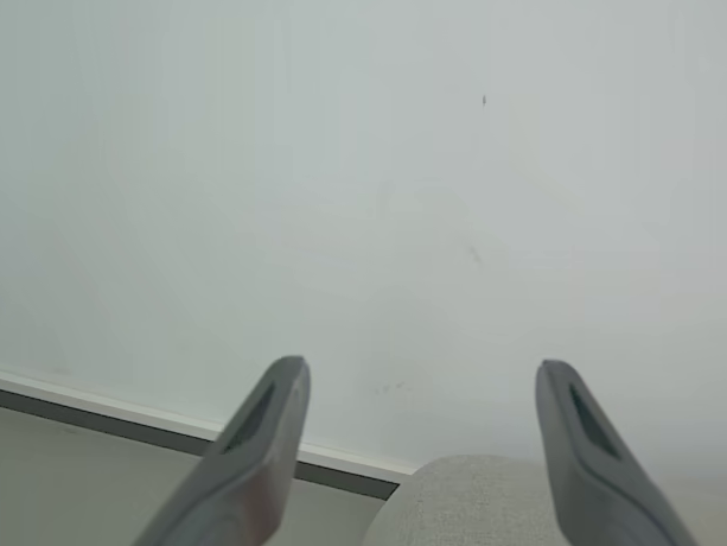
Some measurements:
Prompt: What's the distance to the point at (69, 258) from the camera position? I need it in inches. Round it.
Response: About 31 inches.

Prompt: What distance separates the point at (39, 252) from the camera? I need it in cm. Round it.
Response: About 79 centimeters.

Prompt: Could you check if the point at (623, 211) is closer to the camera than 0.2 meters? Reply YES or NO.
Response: NO.

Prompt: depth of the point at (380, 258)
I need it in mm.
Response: About 680 millimeters.

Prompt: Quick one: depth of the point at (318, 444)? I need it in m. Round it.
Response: About 0.83 meters.

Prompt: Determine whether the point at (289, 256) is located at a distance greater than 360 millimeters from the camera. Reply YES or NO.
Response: YES.

